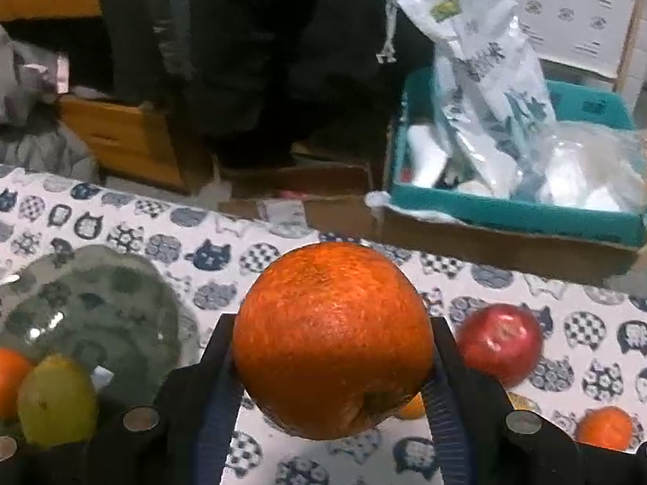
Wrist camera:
<question>Would a stick that only spans the distance from the camera to the orange seen at (x=332, y=330) be long enough to touch the red apple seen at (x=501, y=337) from the camera?</question>
<answer>no</answer>
<question>Seen through the back of a slide of this image, which side holds the red apple, left or right?</question>
<answer>left</answer>
<question>Suppose a caption reads 'the red apple appears on the right side of the orange seen at (x=332, y=330)'. Is the caption correct?</question>
<answer>yes</answer>
<question>Of the orange seen at (x=332, y=330) and the red apple, is the orange seen at (x=332, y=330) the one that isn't nearer the camera?</question>
<answer>no</answer>
